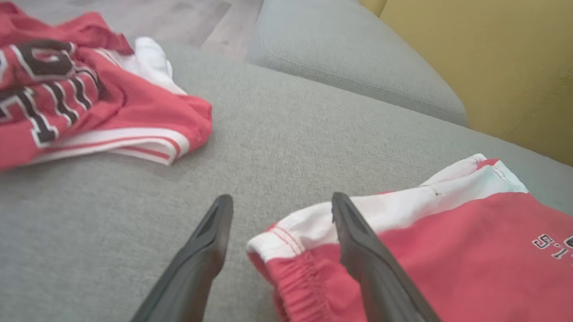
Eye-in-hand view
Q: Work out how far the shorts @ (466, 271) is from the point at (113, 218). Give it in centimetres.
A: I'd say 21.8 cm.
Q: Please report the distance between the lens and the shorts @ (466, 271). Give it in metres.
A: It's 0.153 m away.
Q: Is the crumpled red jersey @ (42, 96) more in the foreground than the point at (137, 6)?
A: Yep
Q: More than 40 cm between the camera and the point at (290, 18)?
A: Yep
